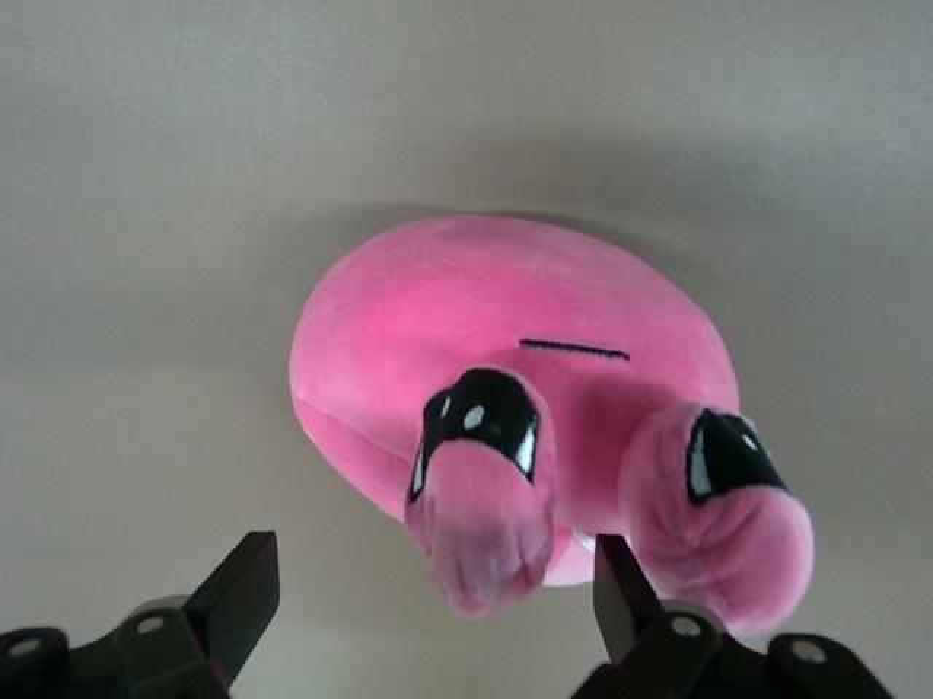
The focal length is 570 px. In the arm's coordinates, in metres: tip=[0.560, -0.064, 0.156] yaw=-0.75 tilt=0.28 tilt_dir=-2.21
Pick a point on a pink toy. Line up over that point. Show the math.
Pink toy: pixel (503, 377)
Spot straight below the gripper: (441, 367)
Error right in the picture ~ 0.020 m
Error up in the picture ~ 0.056 m
Picture right, in the arm's axes = (cos(yaw), sin(yaw)) = (cos(-0.75), sin(-0.75)) = (0.732, -0.682)
Picture up, in the arm's axes = (-sin(yaw), cos(yaw)) = (0.682, 0.732)
Move = error right * picture right + error up * picture up = 0.020 * (0.732, -0.682) + 0.056 * (0.682, 0.732) = (0.053, 0.027) m
Goal = tip + move = (0.560, -0.064) + (0.053, 0.027) = (0.613, -0.037) m
Distance to move = sqrt(0.053**2 + 0.027**2) = 0.059 m
Lined up to begin with (within 0.02 m)? 0.059 >= 0.02, so no
